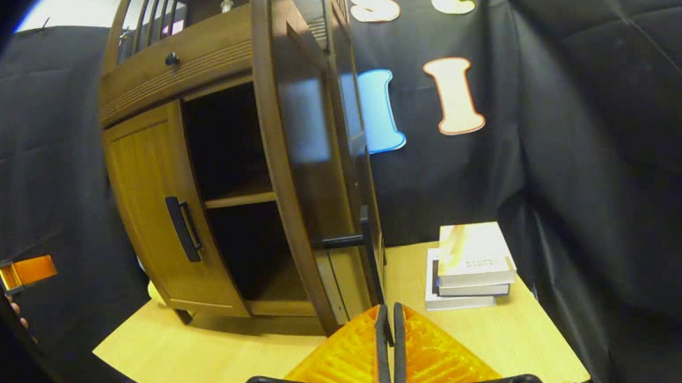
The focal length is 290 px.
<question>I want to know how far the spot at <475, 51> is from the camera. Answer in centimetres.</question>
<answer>80.7 centimetres.</answer>
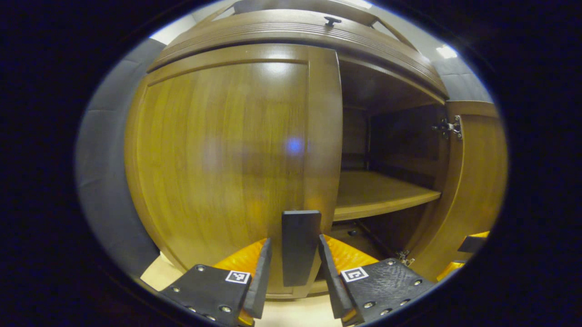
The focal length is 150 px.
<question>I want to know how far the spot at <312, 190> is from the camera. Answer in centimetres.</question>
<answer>14.0 centimetres.</answer>
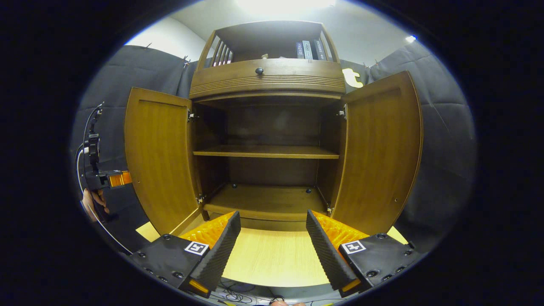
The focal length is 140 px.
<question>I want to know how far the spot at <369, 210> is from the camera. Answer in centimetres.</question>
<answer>22.5 centimetres.</answer>
